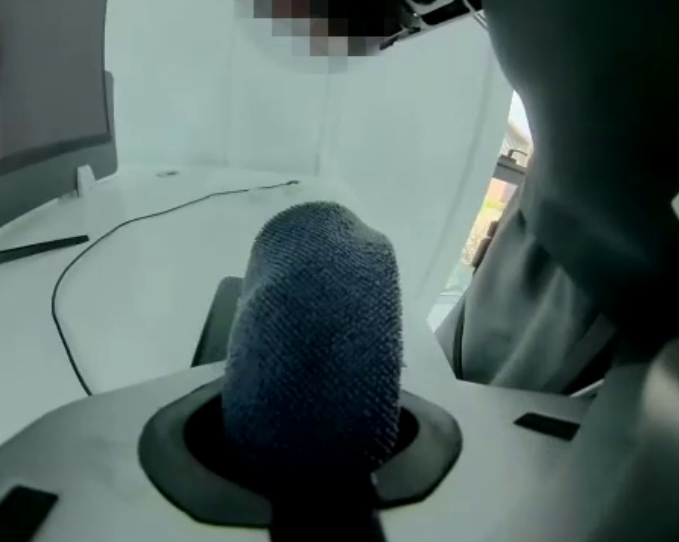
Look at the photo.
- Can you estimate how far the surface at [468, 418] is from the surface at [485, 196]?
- 0.847 m
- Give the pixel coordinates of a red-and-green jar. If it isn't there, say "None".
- None
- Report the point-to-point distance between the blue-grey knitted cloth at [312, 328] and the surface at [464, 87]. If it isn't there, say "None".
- 0.852 m
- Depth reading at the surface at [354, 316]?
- 0.067 m
